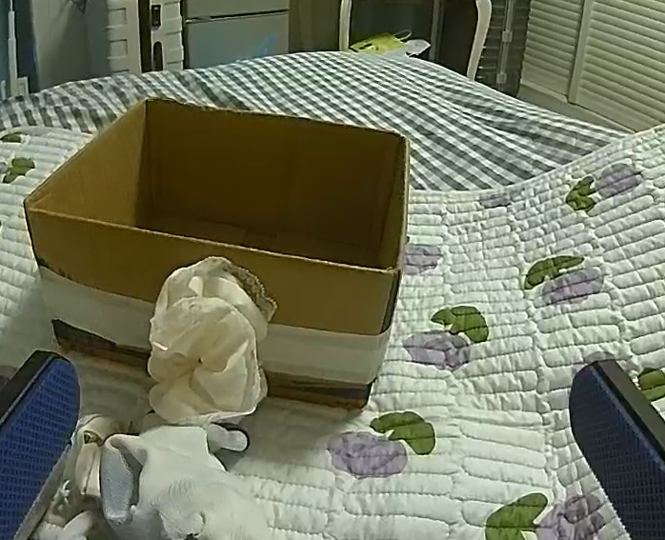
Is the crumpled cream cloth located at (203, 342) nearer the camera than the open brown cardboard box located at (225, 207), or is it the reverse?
crumpled cream cloth
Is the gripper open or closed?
Open
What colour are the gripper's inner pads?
Blue
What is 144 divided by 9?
16
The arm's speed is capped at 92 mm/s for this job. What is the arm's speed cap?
The arm's speed is capped at 92 mm/s.
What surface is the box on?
It is on a white quilted cover with a purple and green pattern.
